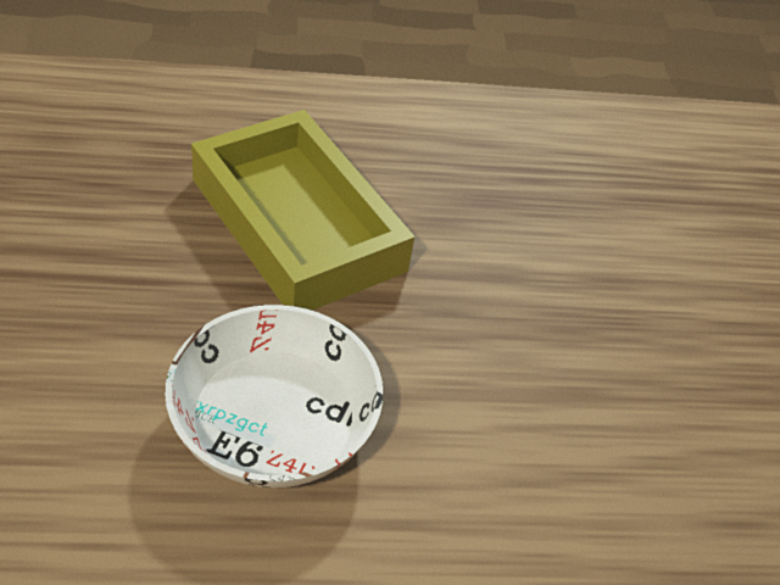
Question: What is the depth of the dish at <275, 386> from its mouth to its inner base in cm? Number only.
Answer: 1.7

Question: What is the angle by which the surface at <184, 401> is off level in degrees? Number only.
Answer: 63

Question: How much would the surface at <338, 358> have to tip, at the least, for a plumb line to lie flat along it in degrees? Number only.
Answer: 28

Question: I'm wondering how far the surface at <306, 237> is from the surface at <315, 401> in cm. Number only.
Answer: 8.5

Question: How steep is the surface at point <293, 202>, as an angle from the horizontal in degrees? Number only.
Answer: 0

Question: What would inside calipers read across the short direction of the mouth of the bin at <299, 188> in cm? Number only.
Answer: 4.3

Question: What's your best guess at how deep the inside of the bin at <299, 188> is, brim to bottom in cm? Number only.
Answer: 1.5

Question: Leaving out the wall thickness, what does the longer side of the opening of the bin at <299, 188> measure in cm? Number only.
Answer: 7.9

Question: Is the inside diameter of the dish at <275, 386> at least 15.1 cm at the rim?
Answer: no

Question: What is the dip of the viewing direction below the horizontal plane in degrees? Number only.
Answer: 48

